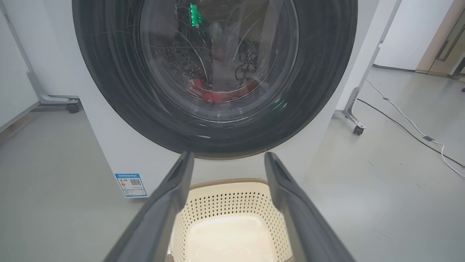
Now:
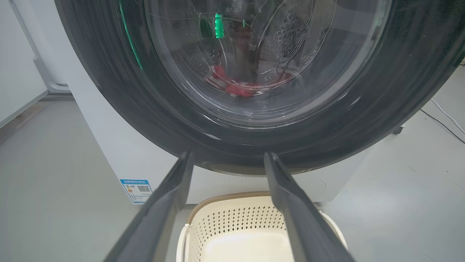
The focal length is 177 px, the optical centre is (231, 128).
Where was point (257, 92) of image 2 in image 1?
[228, 99]
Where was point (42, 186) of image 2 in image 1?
[39, 188]
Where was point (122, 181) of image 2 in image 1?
[116, 175]
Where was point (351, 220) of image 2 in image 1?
[315, 205]
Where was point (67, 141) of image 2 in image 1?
[60, 148]
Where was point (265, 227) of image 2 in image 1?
[244, 212]
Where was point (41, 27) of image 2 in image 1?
[62, 52]
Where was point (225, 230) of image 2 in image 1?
[206, 215]
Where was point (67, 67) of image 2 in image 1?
[80, 82]
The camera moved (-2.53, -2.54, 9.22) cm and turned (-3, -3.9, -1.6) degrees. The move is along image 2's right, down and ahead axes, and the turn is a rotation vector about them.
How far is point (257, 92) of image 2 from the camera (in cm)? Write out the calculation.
In image 1: (228, 99)
Lens distortion: small
Without the rotation = (228, 99) rotated by (3, 3.9, 1.6) degrees = (241, 89)
Parallax in x = 241 − 257 = -16 px
Pixels from centre = 241 − 231 = 10 px
Depth = (focal length × move right − pixels from centre × move ahead) ÷ parallax = (177 × (-2.53) − 10 × 9.22) ÷ (-16) = (-447.81 − 92.2) ÷ (-16) = -540.01 ÷ (-16) = 33.8 cm
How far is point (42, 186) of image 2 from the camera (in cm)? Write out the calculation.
In image 1: (39, 188)
Lens distortion: too large to triangulate
Depth ≈ 50.0 cm
